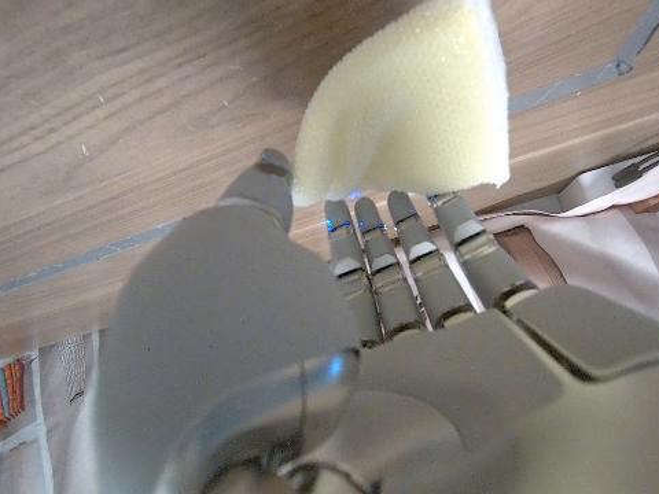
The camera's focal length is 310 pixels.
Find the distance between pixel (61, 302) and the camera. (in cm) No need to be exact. approx. 43 centimeters
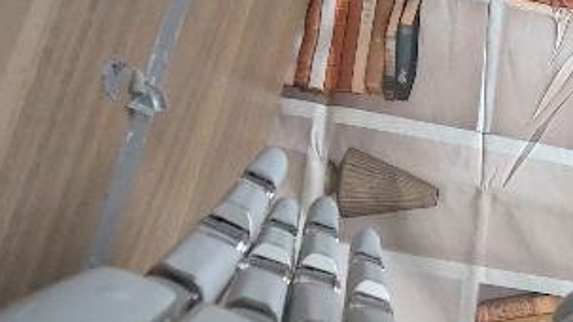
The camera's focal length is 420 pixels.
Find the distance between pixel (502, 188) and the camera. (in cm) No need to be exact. approx. 47 centimeters
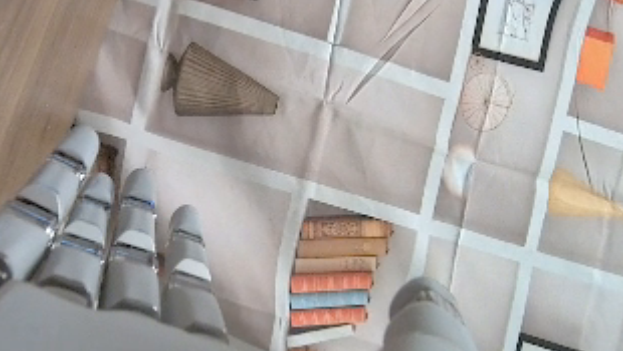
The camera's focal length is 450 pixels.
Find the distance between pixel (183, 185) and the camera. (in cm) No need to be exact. approx. 49 centimeters
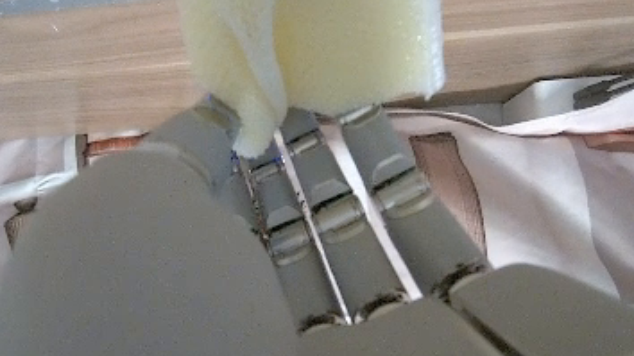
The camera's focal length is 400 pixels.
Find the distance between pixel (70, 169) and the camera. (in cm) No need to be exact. approx. 49 centimeters
